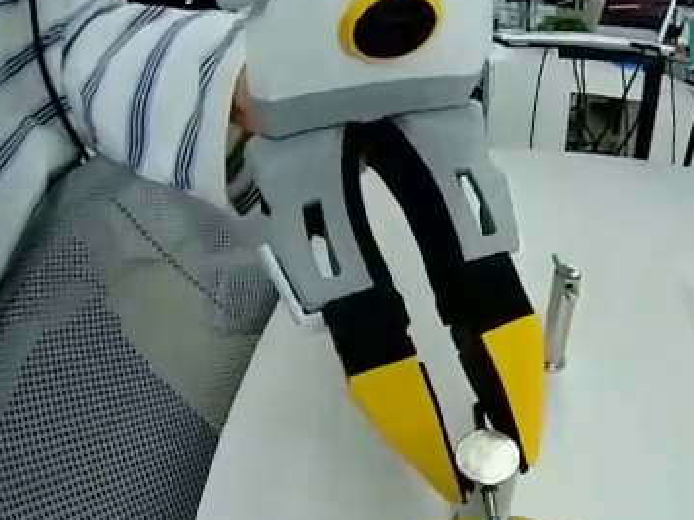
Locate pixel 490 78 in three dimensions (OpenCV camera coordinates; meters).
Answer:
(0.627, -0.919, 1.818)

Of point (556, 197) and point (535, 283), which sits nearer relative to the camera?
point (535, 283)

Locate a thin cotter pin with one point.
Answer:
(492, 511)

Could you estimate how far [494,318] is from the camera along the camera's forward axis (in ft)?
0.378

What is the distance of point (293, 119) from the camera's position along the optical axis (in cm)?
12.5

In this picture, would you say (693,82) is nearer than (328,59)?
No

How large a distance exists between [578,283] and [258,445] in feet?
0.599

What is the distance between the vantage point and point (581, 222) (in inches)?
13.19

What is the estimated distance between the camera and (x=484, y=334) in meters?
0.113

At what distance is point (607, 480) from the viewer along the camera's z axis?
139 millimetres

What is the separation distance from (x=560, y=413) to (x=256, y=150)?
18.3 centimetres

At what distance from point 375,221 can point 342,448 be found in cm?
23.8

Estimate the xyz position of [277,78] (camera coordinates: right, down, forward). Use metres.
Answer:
(-0.023, -0.052, 0.110)

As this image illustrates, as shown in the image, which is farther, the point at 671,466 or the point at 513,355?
the point at 671,466

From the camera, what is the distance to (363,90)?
4.70 inches

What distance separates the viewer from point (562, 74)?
160.5 centimetres

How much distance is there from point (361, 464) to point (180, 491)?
4.99 inches

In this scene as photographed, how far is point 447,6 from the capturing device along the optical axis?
95 mm
